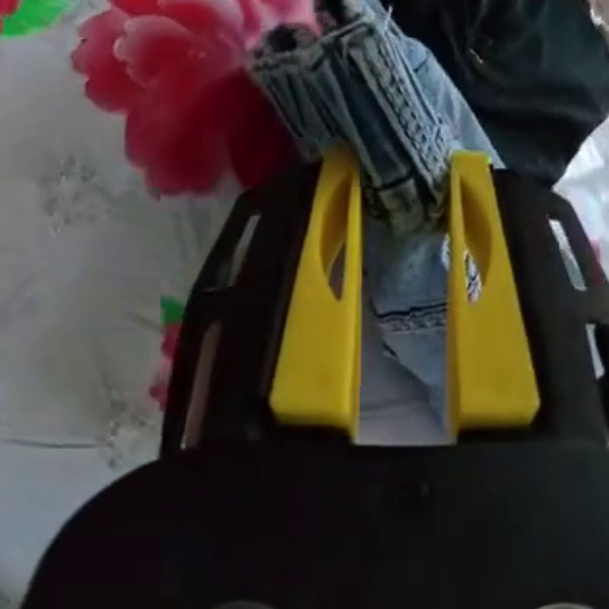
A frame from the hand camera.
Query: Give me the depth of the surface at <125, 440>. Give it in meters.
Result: 0.214 meters
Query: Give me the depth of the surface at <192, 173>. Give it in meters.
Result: 0.244 meters
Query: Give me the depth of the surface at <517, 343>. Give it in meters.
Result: 0.072 meters
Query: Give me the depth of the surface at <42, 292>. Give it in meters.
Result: 0.198 meters
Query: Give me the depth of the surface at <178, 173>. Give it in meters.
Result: 0.239 meters
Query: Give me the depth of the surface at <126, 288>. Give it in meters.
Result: 0.222 meters
